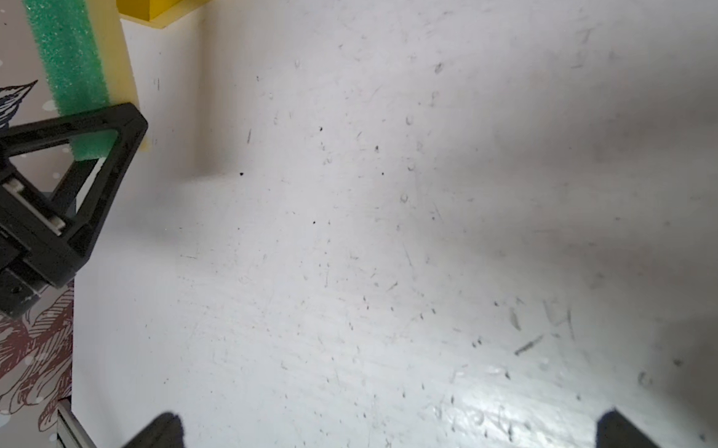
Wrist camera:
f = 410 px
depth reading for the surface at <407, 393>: 16.6 cm
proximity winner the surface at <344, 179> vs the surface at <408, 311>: the surface at <408, 311>
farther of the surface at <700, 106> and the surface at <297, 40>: the surface at <297, 40>
